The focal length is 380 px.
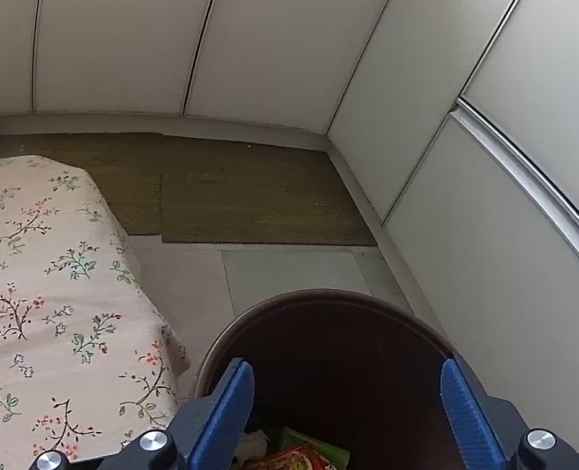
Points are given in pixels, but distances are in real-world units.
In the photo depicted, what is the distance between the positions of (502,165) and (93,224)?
1.820ft

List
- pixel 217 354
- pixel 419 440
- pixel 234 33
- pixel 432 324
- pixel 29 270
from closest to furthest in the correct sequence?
pixel 217 354, pixel 29 270, pixel 419 440, pixel 432 324, pixel 234 33

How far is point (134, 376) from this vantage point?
0.856 feet

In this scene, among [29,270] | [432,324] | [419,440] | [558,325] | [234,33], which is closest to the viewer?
[29,270]

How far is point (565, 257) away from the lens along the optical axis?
40.6 cm

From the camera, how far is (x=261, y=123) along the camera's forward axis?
100.3 cm

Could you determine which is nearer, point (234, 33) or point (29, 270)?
point (29, 270)

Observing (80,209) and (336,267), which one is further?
(336,267)

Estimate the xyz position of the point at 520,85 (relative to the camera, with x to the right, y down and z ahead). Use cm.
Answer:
(34.1, -24.2, 47.7)

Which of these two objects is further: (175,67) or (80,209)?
(175,67)

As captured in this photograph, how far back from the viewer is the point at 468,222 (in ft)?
1.898

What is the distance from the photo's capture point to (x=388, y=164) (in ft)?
2.600

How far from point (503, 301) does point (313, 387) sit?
1.041ft

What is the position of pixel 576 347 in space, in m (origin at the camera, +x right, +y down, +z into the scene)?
(0.367, 0.140, 0.375)

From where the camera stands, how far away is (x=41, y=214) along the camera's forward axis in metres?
0.345

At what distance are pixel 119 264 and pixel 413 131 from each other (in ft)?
1.973

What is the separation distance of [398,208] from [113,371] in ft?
2.089

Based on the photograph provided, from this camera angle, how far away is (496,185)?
52.5cm

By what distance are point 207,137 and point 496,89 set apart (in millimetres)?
728

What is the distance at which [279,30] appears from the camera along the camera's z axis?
81.6 cm

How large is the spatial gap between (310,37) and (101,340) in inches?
32.53

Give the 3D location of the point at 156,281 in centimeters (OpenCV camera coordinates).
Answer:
(-23.8, 7.7, 64.7)

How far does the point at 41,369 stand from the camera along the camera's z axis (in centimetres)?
23.6
